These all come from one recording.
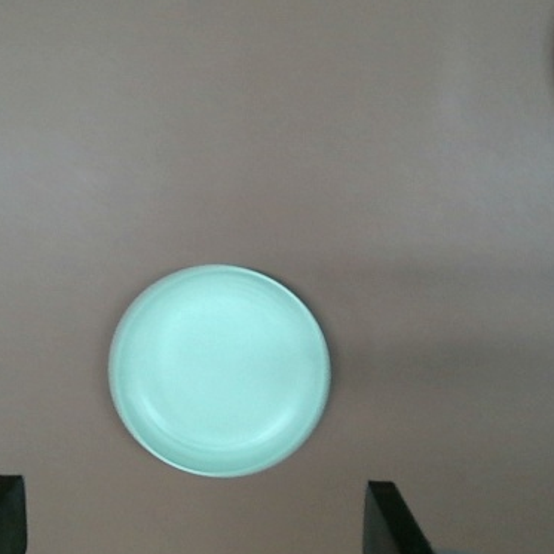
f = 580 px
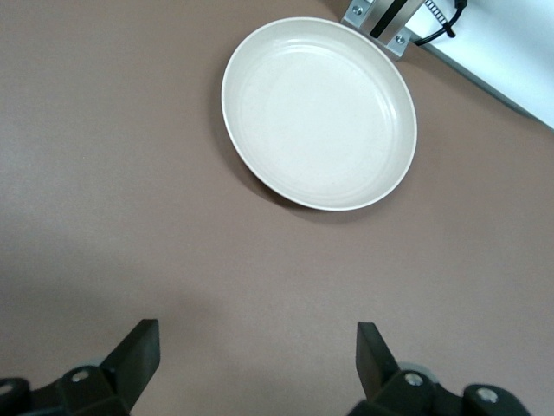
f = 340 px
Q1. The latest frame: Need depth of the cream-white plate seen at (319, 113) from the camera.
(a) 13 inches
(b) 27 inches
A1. a

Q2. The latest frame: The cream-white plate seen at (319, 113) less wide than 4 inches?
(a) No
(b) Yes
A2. a

